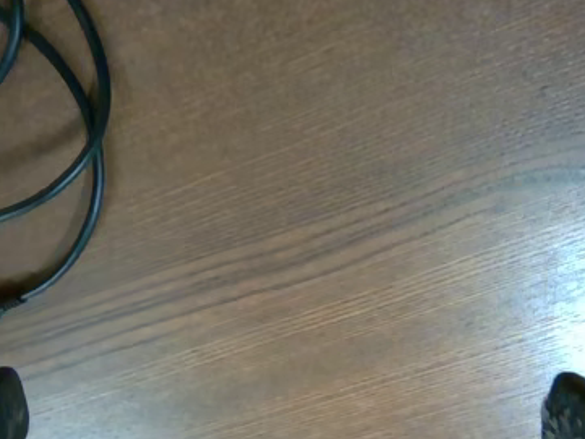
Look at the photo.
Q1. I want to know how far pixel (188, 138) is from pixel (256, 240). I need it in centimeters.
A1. 6.2 cm.

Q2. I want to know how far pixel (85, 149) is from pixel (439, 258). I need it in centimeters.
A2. 18.6 cm.

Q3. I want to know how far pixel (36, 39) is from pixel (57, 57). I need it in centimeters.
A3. 1.3 cm.

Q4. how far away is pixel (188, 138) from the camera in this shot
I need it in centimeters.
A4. 25.8 cm.

